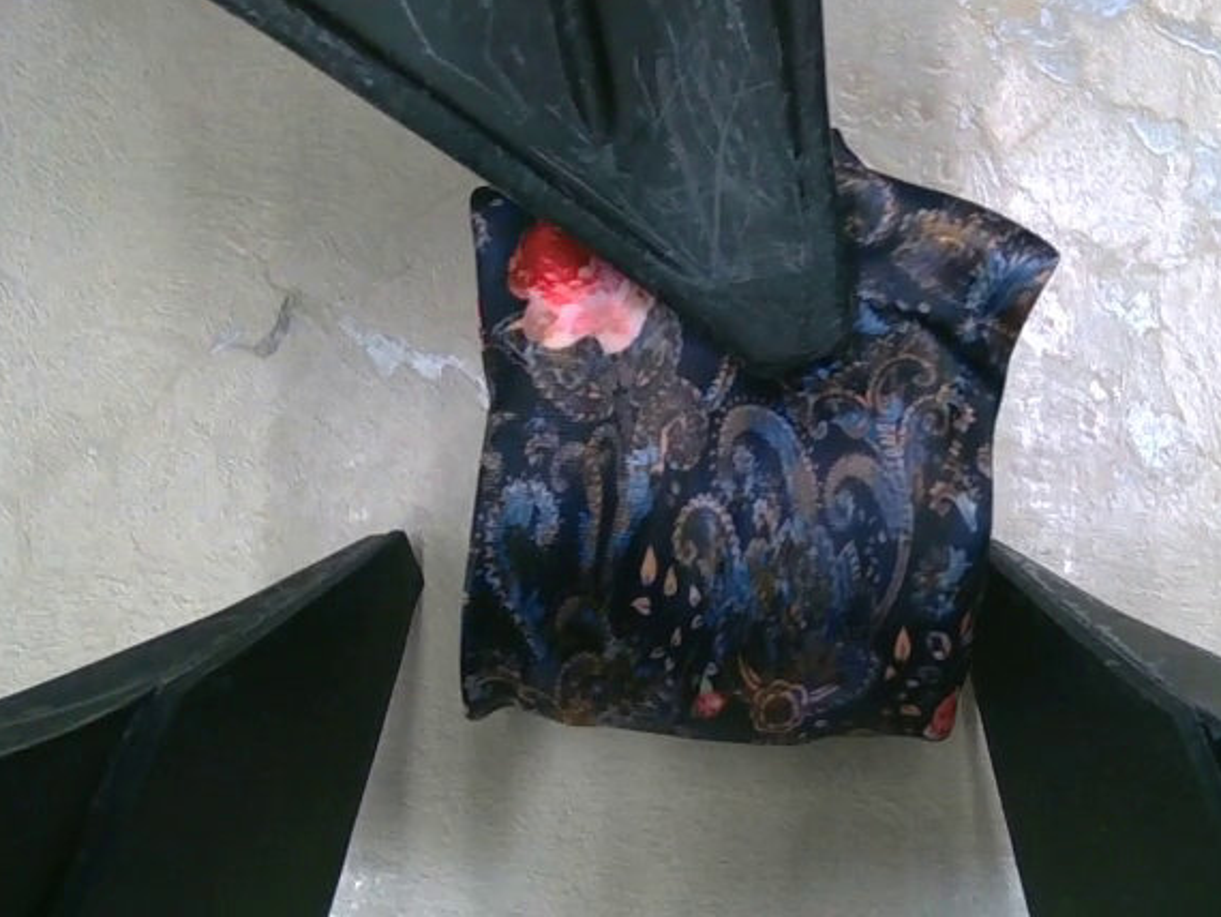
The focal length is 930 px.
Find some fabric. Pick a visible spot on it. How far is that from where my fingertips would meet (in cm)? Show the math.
Where the fingertips would meet: pixel (681, 559), depth ≈ 14.8 cm
Fabric: pixel (731, 532), depth ≈ 10.5 cm
Ahead = object depth - fingertip depth = 10.5 - 14.8 = -4.3 cm
Right of the fingertips ≈ 0.8 cm
Down from the fingertips ≈ -1.0 cm
Total distance = √(ahead² + right² + down²) = √((-4.3)² + 0.8² + (-1.0)²) = 4.5 cm
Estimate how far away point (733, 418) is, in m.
0.106
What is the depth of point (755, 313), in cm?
10.1
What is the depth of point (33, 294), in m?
0.159
